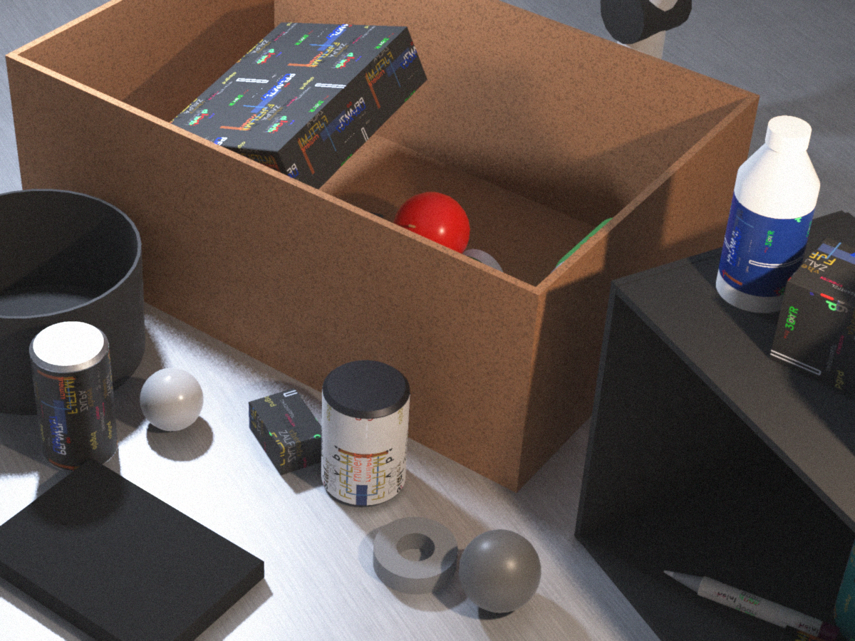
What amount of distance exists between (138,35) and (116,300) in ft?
1.195

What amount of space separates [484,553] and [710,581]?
0.192m

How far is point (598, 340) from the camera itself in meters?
1.466

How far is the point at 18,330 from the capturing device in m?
1.431

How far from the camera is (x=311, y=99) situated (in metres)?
1.530

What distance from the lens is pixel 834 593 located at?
4.467 feet

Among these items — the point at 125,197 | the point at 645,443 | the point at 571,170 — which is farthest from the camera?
the point at 571,170

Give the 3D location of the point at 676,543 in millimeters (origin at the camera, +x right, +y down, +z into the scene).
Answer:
(212, 190, 1398)

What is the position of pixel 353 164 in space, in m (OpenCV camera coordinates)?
(-0.083, -0.174, 1.840)

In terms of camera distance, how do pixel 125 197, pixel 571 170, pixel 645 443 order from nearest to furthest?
pixel 645 443, pixel 125 197, pixel 571 170

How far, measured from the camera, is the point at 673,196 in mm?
1482

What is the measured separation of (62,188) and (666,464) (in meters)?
0.655

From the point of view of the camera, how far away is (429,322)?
55.20 inches

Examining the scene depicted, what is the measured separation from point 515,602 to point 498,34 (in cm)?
66.2

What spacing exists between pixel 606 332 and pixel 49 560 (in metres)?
0.486

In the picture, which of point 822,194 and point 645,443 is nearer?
point 645,443

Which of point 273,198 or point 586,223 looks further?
point 586,223

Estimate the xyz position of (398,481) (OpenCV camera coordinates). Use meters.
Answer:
(-0.025, 0.139, 1.424)

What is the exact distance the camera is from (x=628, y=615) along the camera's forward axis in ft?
4.403

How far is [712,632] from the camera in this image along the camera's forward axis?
1.323 meters

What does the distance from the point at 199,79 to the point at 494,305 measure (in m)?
0.621

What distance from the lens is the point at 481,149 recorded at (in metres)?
1.807
